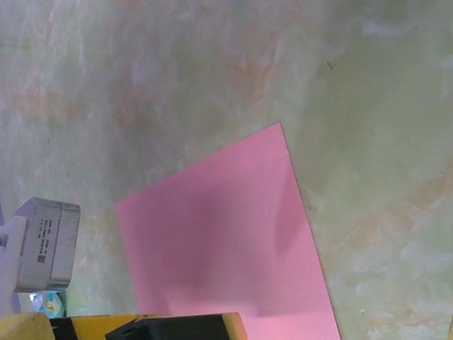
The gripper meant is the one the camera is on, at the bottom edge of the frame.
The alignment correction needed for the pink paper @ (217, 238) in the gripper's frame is 17mm to the left and 68mm down.
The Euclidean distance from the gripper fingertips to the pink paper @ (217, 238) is 151mm.
